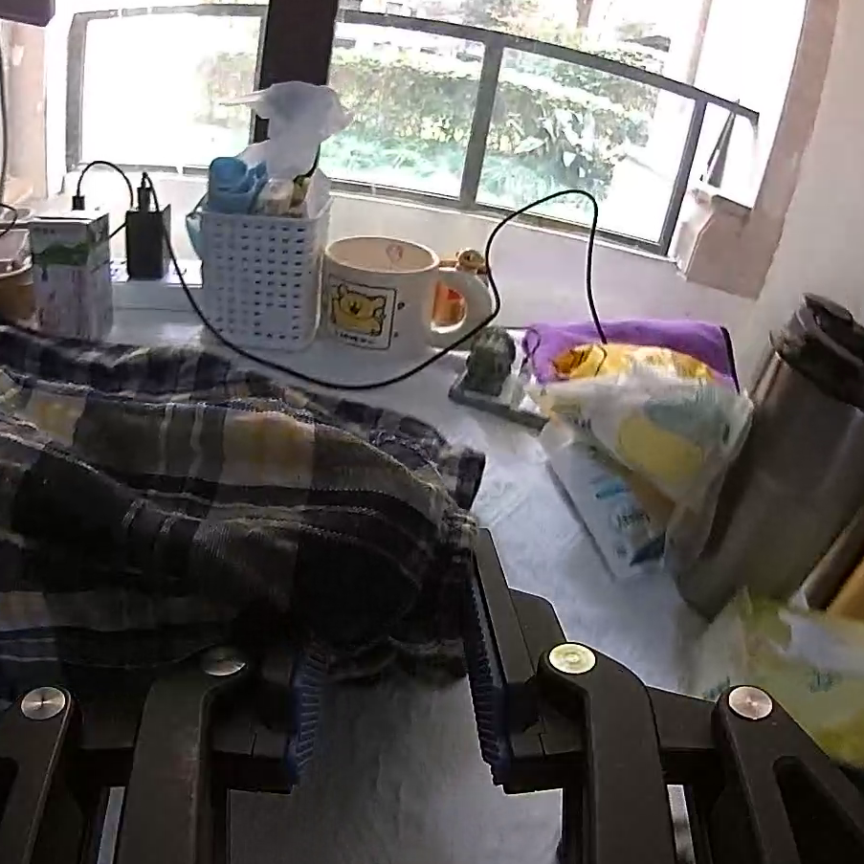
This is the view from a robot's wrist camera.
Query: In the real world, how wide is the cartoon mug located at (377, 280)? Roughly is fine.
Result: About 5 inches.
Query: How far off is the white basket located at (259, 259) from whoever took this picture? Roughly is fine.
Result: The white basket located at (259, 259) sits about 17 inches away.
Query: Depth reading at the cartoon mug located at (377, 280)? Roughly is fine.
Result: Depth: 18 inches.
Query: Depth reading at the small carton located at (74, 299)? Roughly is fine.
Result: Somewhere near 17 inches.
